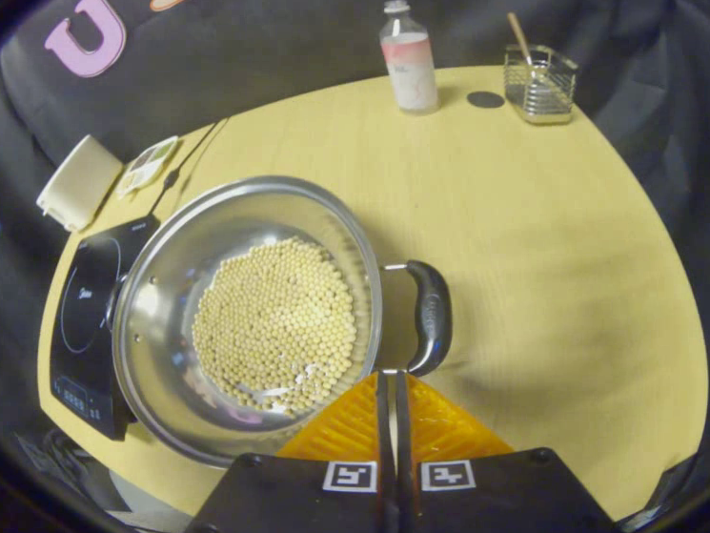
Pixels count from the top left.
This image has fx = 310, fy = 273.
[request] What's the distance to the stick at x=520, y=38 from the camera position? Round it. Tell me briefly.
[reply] 10 inches.
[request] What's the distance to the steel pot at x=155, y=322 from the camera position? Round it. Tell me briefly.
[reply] 11 inches.
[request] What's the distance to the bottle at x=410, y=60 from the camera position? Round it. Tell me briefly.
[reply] 12 inches.
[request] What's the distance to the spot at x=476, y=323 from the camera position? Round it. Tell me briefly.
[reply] 9 inches.
